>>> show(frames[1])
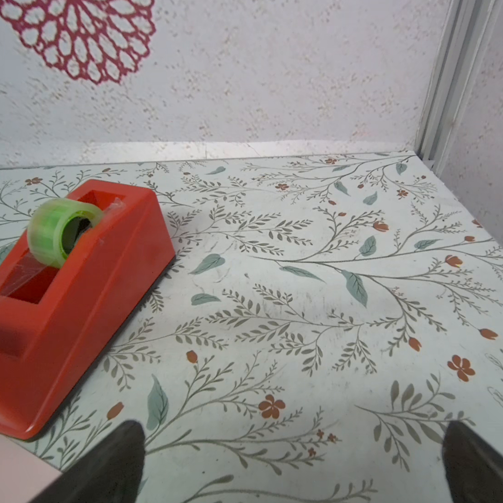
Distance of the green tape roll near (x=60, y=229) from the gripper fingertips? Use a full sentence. Right now, the green tape roll near (x=60, y=229) is 18.0 cm from the gripper tips.
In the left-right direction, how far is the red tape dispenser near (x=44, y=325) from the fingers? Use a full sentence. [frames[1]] The arm's lateral step to align the jaws with the red tape dispenser near (x=44, y=325) is 13.6 cm left.
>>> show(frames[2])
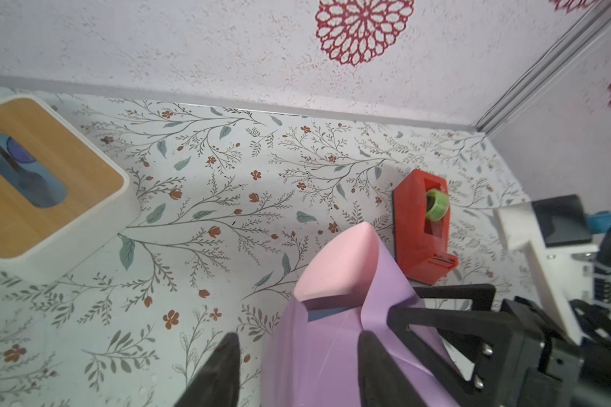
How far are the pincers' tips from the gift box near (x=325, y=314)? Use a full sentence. The gift box near (x=325, y=314) is located 10.4 cm from the end effector's fingertips.
